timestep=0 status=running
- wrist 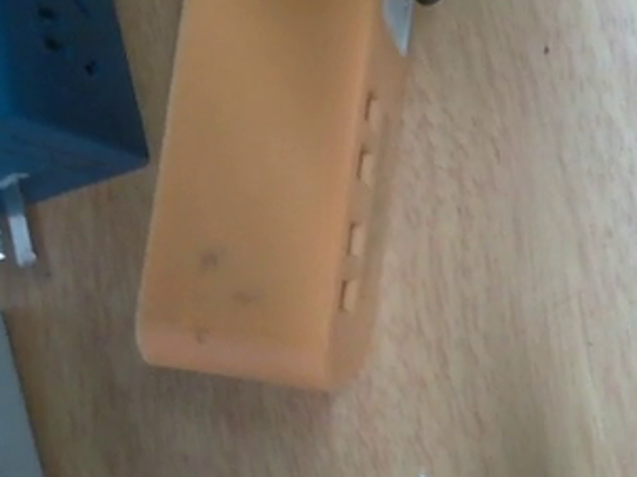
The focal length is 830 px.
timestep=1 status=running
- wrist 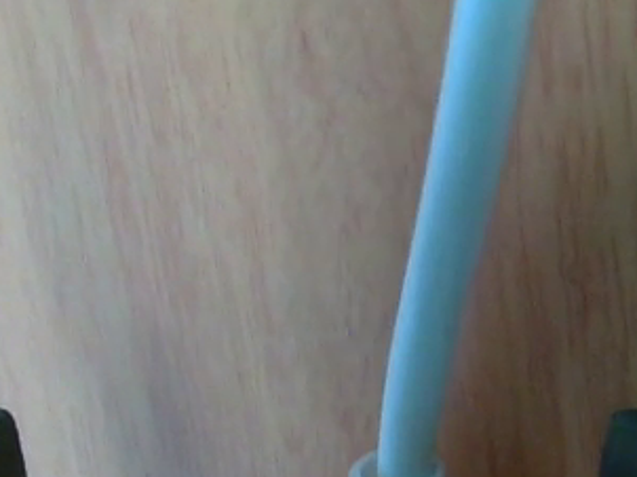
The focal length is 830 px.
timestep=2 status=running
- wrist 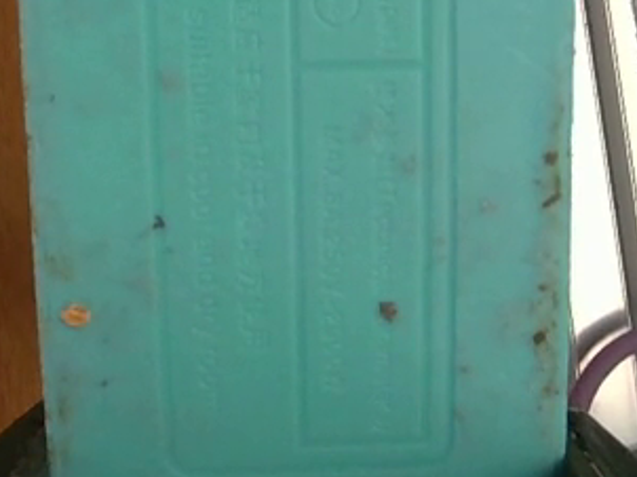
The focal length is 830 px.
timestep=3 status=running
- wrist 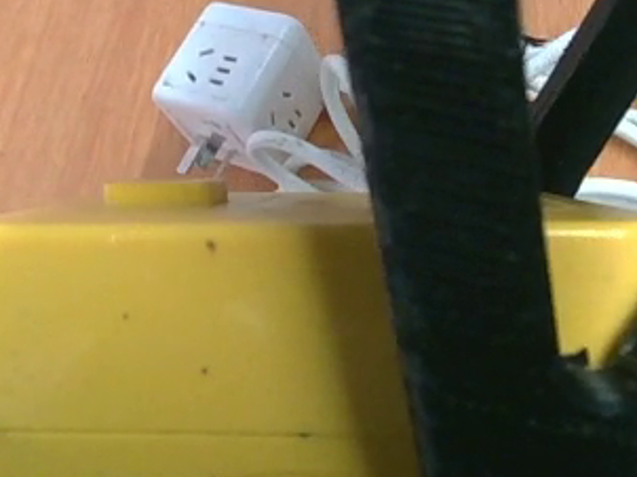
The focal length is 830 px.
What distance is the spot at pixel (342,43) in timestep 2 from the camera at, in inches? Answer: Maybe 2.8 in.
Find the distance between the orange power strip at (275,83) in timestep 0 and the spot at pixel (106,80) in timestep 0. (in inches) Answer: My estimate is 2.3 in.
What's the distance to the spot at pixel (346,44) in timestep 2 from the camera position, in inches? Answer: Looks like 2.8 in.
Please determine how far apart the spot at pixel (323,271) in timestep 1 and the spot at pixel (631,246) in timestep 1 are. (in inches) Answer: The distance is about 1.8 in.
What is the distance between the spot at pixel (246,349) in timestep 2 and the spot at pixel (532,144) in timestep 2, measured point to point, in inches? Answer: It's about 1.3 in.
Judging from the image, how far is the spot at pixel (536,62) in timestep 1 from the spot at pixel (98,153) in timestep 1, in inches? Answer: About 3.2 in.
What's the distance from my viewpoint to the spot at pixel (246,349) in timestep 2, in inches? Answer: Looks like 3.1 in.
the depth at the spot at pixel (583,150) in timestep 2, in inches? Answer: About 10.7 in.
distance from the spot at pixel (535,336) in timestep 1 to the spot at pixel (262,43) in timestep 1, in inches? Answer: They're about 2.1 in apart.
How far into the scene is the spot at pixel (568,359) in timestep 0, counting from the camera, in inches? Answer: It's about 6.4 in away.
